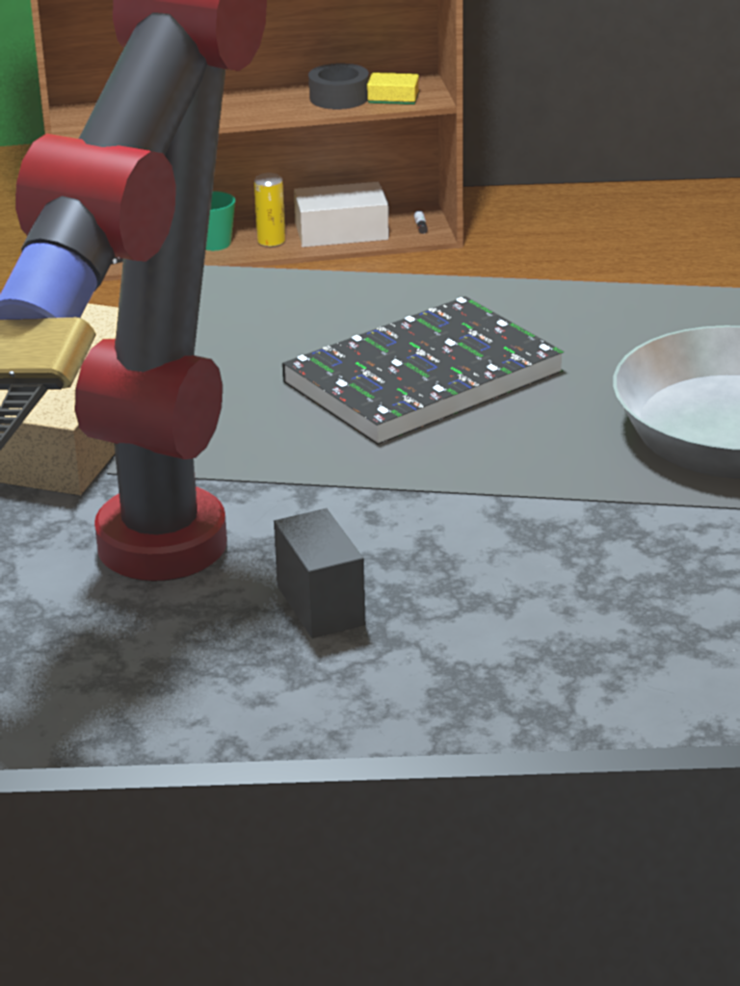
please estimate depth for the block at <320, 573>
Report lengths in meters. 1.77 metres
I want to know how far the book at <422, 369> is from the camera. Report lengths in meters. 2.14 metres
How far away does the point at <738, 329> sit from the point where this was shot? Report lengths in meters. 2.15 metres
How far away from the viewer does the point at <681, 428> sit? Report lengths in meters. 2.07 metres
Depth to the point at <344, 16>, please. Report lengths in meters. 4.10 metres
